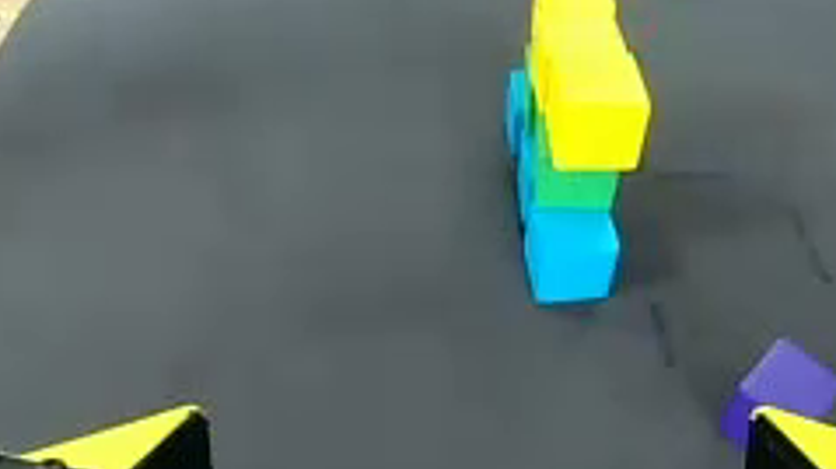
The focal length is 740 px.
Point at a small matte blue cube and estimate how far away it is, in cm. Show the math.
Position in the image: (571, 246)
Edge pixels: (526, 257), (617, 257)
Size in the image = 617 - 526 = 91 px
Physical size ≈ 3.5 cm
Depth = focal length · physical size / size in the image = 740 · 3.5 / 91 = 28.5 cm
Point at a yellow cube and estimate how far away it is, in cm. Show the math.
Position in the image: (596, 89)
Edge pixels: (596, 47), (596, 169)
Size in the image = 169 - 47 = 122 px
Physical size ≈ 4.4 cm
Depth = focal length · physical size / size in the image = 740 · 4.4 / 122 = 26.7 cm
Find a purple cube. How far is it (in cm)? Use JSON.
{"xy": [788, 379], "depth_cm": 23.2}
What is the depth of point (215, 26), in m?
0.429
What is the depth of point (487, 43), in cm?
42.4
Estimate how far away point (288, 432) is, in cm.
24.2
